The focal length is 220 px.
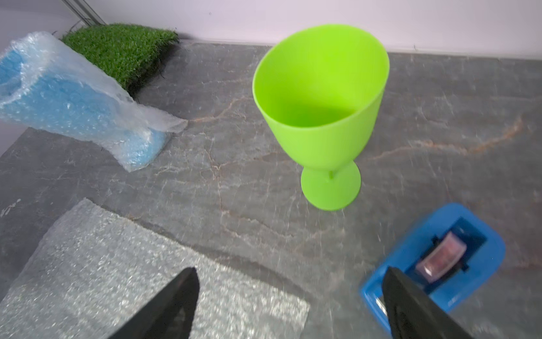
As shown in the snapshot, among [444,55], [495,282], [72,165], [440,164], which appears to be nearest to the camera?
[495,282]

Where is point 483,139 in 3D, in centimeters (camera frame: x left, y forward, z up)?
(-25.3, 23.9, 3.3)

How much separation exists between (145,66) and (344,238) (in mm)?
486

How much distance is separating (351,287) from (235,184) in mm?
185

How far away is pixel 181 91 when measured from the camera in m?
0.439

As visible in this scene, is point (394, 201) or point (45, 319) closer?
point (394, 201)

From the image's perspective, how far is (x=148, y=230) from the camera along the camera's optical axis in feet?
1.062

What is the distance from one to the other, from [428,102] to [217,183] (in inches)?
12.20

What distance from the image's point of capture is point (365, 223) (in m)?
0.241

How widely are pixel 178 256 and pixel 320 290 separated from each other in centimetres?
18.1

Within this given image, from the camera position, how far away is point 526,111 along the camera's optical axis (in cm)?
23.6

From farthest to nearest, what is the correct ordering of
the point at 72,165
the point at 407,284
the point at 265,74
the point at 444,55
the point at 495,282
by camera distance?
the point at 72,165 → the point at 444,55 → the point at 495,282 → the point at 265,74 → the point at 407,284

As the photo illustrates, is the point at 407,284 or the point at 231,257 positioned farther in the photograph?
the point at 231,257

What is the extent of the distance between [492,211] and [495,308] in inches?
3.31

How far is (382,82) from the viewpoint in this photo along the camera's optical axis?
4.65 inches

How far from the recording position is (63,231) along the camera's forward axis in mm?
369

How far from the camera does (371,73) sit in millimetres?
139

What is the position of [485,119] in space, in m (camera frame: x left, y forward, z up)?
(-0.266, 0.247, 0.058)

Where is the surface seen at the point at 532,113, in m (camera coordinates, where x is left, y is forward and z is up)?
(-0.314, 0.233, 0.062)

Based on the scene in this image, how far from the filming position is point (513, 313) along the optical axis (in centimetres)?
17.6

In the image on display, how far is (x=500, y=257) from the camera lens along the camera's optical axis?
0.159 meters

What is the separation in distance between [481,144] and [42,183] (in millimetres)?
694
